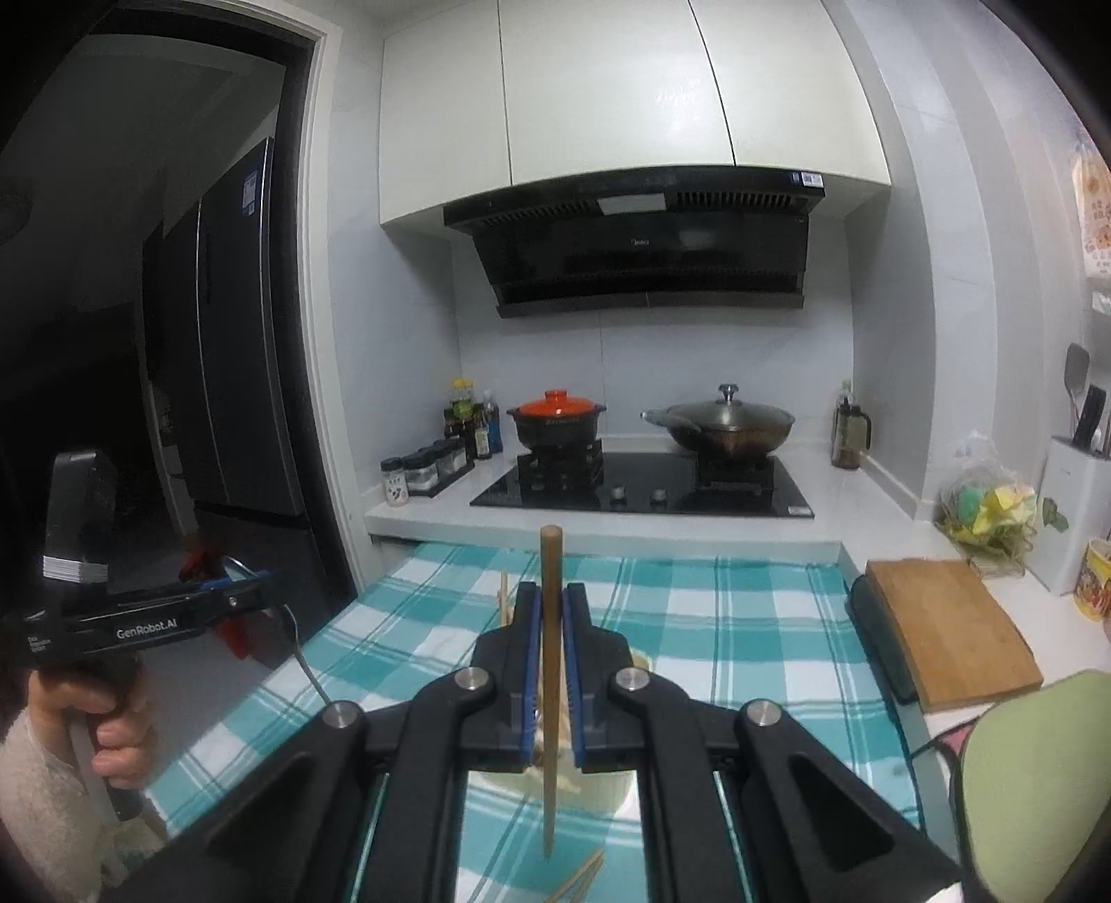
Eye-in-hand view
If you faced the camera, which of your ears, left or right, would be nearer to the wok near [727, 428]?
Left

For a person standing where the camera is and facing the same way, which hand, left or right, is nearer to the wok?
Right

